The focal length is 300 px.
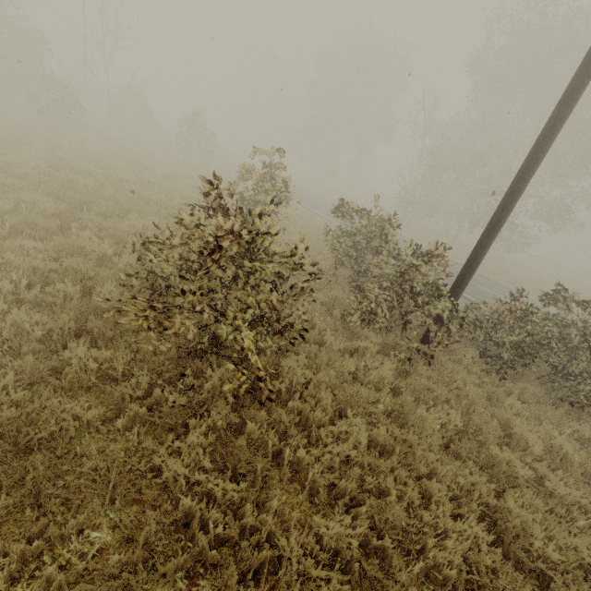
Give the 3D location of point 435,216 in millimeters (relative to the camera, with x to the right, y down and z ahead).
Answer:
(13160, -7427, 27797)

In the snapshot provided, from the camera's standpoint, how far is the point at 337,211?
838 centimetres

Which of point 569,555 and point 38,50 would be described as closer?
point 569,555

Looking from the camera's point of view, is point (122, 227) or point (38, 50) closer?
point (122, 227)

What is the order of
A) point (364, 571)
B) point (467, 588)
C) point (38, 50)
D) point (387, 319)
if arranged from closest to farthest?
point (364, 571) → point (467, 588) → point (387, 319) → point (38, 50)

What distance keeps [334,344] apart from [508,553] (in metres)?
3.99

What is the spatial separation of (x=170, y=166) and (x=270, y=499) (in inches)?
665

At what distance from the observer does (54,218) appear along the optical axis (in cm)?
734

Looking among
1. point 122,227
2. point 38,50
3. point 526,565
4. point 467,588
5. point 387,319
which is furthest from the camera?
point 38,50

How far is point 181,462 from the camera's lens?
328cm

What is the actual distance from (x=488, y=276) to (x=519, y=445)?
616 inches

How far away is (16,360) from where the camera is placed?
12.4ft

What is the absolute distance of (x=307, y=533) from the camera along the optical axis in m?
3.09

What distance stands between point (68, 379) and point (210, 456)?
211 cm

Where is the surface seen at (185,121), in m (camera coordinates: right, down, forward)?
(-8.40, -13.24, 22.48)

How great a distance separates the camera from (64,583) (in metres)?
2.36

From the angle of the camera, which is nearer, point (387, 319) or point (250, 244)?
point (250, 244)

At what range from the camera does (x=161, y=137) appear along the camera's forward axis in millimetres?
24344

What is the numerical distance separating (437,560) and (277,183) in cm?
761

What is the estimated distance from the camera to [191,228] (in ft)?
10.5
